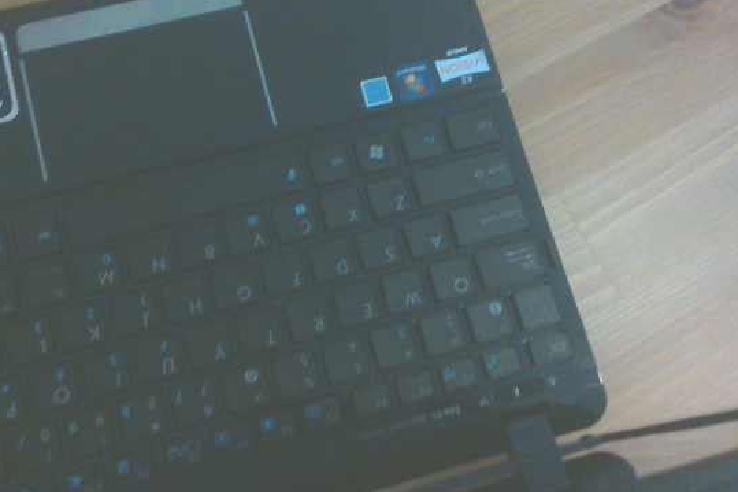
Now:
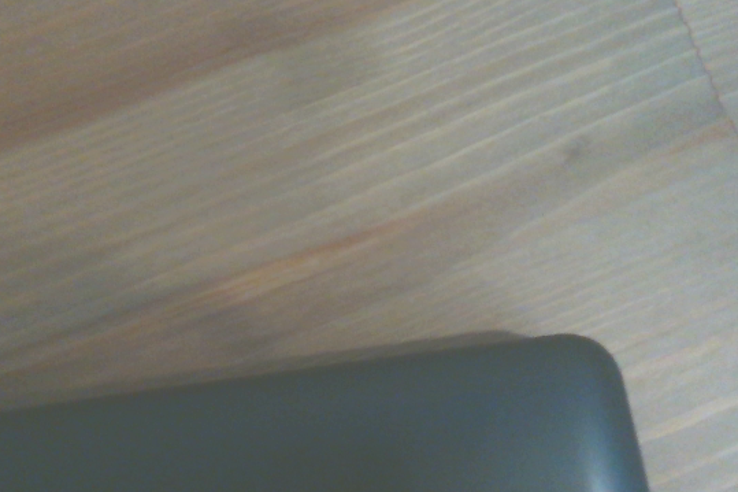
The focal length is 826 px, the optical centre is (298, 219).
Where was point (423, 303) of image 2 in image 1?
out of view
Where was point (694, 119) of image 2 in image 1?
out of view
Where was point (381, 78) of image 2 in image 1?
out of view
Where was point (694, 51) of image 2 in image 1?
out of view
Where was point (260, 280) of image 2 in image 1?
out of view
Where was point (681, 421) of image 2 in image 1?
out of view
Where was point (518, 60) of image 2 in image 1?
out of view
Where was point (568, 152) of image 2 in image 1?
out of view
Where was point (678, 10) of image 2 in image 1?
out of view
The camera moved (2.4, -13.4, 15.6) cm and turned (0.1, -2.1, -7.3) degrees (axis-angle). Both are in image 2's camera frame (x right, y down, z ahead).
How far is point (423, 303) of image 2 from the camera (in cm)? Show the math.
In image 1: out of view, so can't triangulate
Depth ≈ 18.4 cm
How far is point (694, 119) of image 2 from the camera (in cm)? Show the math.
In image 1: out of view, so can't triangulate
Depth ≈ 19.3 cm
